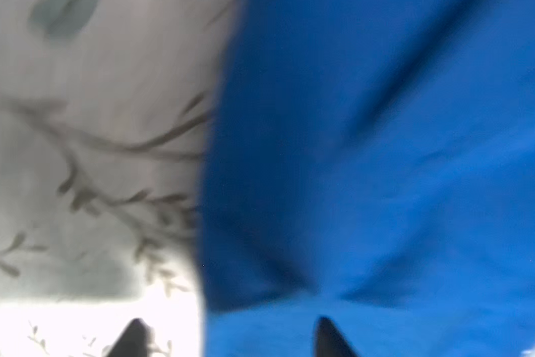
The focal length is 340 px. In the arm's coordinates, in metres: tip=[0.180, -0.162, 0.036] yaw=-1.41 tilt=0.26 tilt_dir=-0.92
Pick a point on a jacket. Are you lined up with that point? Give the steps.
Jacket: pixel (476, 102)
Spot straight below the gripper: (215, 290)
Error right in the image ≈ 0.066 m
Error up in the image ≈ 0.058 m
Image right, in the arm's axes = (cos(yaw), sin(yaw)) = (cos(-1.41), sin(-1.41)) = (0.160, -0.987)
Image up, in the arm's axes = (-sin(yaw), cos(yaw)) = (0.987, 0.160)
Move = error right × image right + error up × image up = 0.066 × (0.160, -0.987) + 0.058 × (0.987, 0.160) = (0.068, -0.056) m
Target = tip + move = (0.180, -0.162) + (0.068, -0.056) = (0.248, -0.218) m
Length of the move = √(0.068² + (-0.056)²) = 0.088 m
Lined up (within 0.02 m)? 0.088 ≥ 0.02, so no
